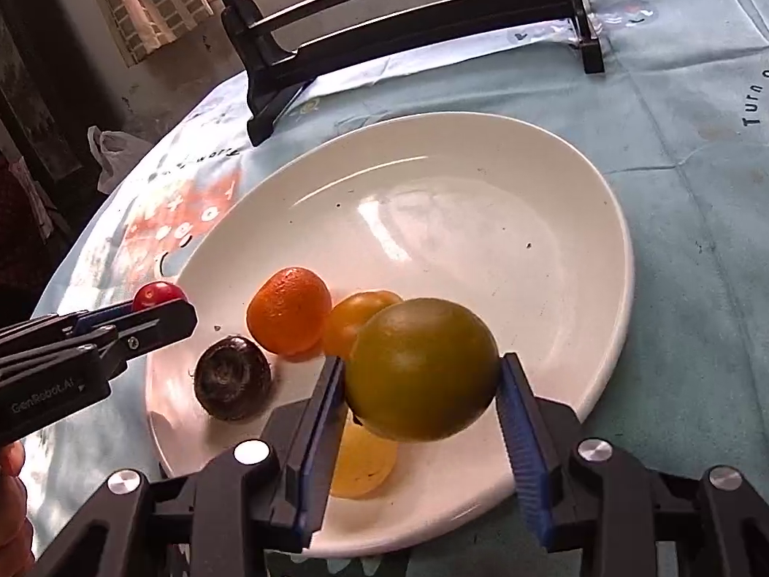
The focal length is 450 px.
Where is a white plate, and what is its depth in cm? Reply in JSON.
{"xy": [486, 213], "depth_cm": 24.4}
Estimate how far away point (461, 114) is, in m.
0.268
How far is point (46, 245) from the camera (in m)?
1.424
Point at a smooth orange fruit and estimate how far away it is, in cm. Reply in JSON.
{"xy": [286, 315], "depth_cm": 20.0}
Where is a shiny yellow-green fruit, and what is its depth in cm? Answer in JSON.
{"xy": [424, 361], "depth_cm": 10.0}
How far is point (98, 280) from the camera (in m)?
0.361
